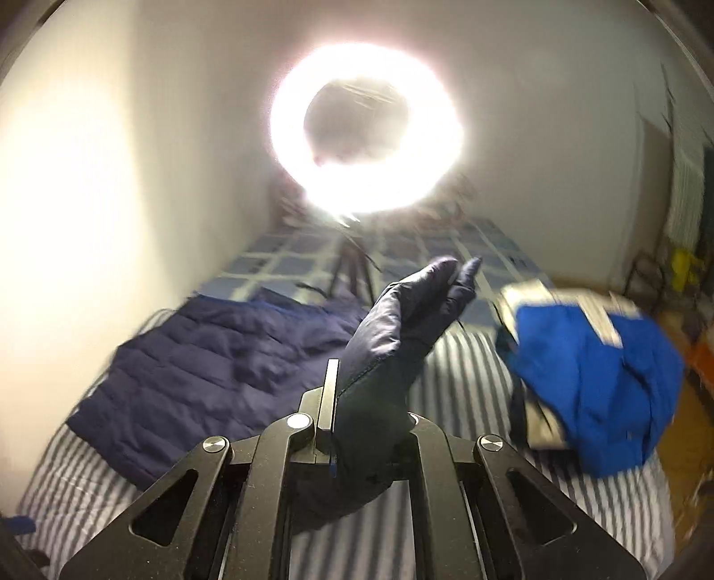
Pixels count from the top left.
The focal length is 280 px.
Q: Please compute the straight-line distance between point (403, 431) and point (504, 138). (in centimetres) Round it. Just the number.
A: 156
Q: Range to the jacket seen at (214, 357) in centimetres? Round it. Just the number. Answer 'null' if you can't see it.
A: 38
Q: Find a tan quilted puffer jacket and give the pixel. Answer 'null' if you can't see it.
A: null
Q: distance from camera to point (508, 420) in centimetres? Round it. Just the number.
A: 29
